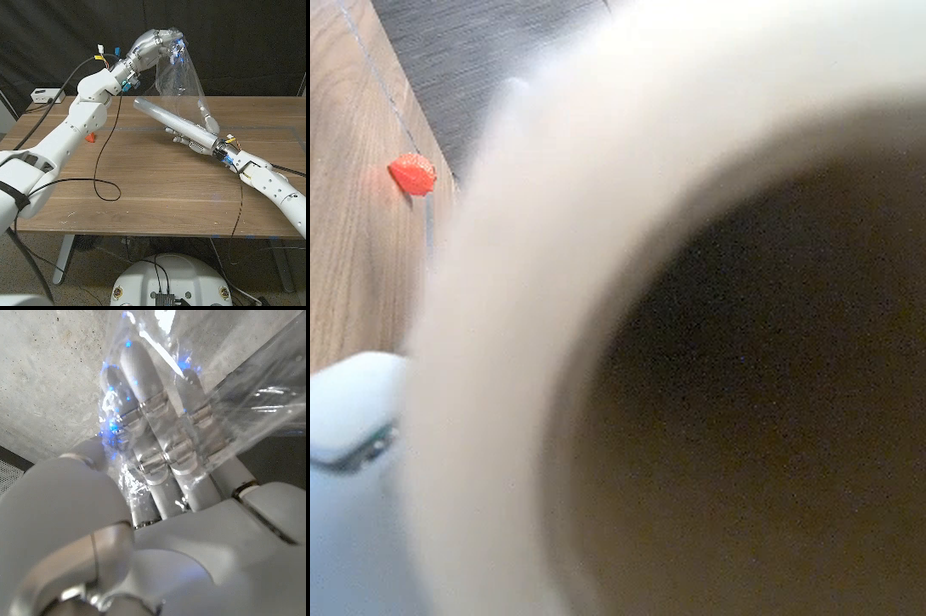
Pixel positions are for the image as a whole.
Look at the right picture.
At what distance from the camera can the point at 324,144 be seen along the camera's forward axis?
28.4 centimetres

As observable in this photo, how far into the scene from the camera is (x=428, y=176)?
44.1 centimetres

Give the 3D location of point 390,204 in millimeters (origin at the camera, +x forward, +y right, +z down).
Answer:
(376, -230, -96)

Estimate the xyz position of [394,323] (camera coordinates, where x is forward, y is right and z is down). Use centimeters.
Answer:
(29.7, -17.9, 1.1)

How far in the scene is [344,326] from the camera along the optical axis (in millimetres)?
227

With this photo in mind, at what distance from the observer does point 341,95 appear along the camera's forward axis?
35.3cm

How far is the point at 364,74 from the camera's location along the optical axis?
1.455ft

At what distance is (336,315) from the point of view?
22.3cm

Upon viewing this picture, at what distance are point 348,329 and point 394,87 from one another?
488 mm

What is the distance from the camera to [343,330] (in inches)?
8.81

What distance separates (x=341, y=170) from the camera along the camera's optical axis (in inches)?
11.73

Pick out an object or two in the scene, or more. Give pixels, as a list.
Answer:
- tube (805, 326)
